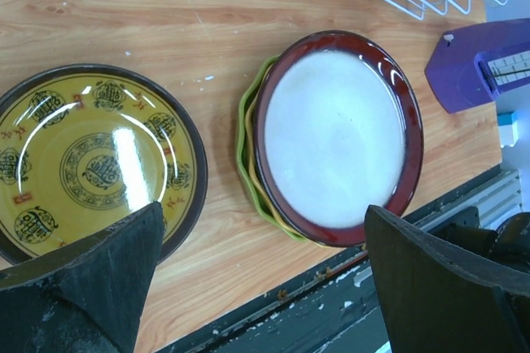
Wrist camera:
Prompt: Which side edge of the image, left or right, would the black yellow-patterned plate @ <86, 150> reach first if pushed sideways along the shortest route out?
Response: Left.

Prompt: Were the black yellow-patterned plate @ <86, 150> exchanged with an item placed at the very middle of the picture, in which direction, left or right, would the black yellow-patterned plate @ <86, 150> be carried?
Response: Right.

